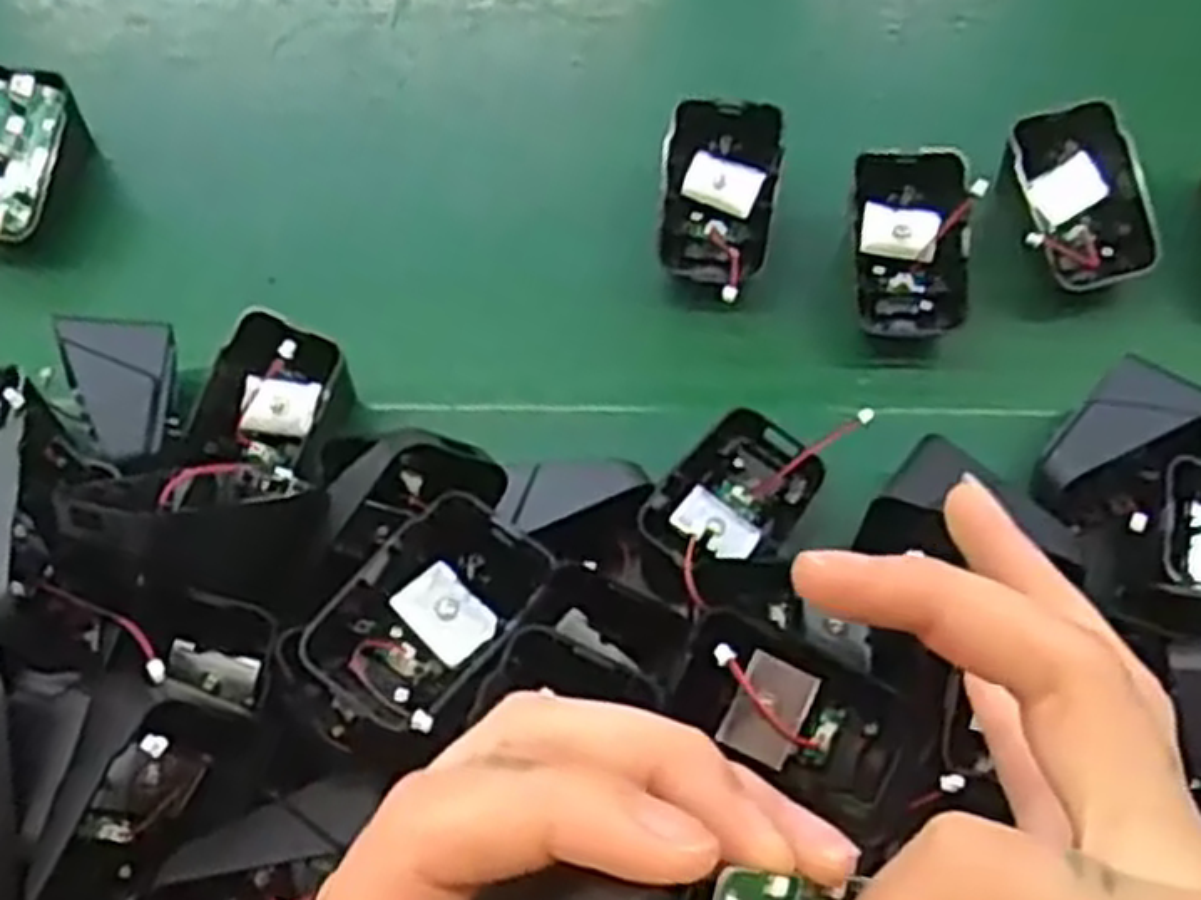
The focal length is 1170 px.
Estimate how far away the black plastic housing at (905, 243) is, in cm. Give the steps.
Edge pixels: (912, 150), (912, 338)
Actual span ≈ 7.1 cm
Span in the image = 338 − 150 = 188 px
Depth = focal length × actual span / span in the image = 1170 × 7.1 / 188 = 44.2 cm
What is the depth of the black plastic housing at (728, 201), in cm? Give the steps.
Edge pixels: (743, 102), (726, 304)
Actual span ≈ 7.8 cm
Span in the image = √((743 − 726)² + (304 − 102)²) = 203 px
Depth = focal length × actual span / span in the image = 1170 × 7.8 / 203 = 45.0 cm
